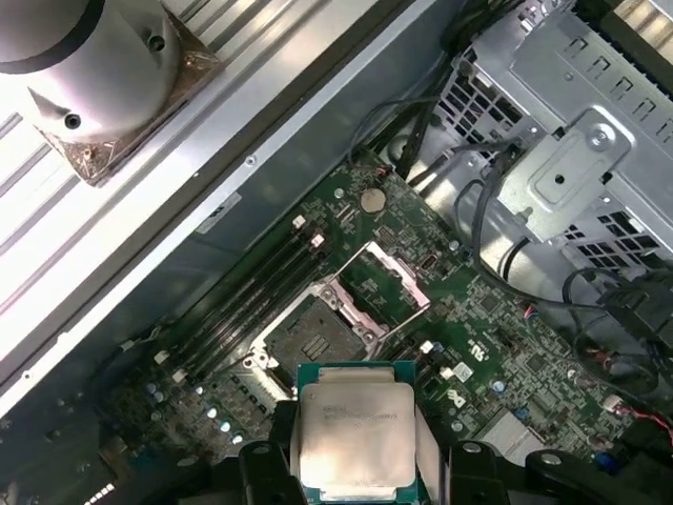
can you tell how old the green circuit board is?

No, the photo doesn't show how old the board is.

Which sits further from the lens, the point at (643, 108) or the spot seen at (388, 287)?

the spot seen at (388, 287)

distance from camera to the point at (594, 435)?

~31.9 cm

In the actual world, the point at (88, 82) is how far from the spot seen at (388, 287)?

~26.8 cm

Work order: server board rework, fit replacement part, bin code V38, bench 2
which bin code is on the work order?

The bin code is V38.

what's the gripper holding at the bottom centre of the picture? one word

CPU

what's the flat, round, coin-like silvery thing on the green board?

It looks like a coin cell battery.

